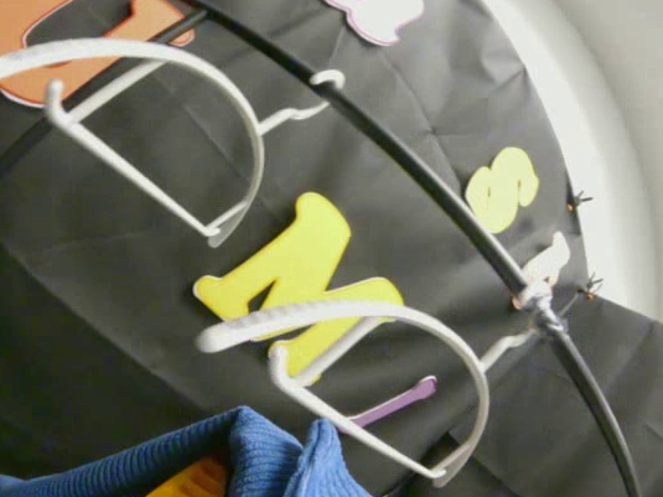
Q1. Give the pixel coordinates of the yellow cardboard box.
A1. I don't see a yellow cardboard box.

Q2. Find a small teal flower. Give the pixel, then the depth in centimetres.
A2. I can't see the small teal flower here.

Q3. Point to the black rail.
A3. (444,195)

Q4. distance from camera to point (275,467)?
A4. The camera is 9.8cm from point (275,467).

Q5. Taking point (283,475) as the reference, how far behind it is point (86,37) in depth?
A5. My estimate is 31.7cm.

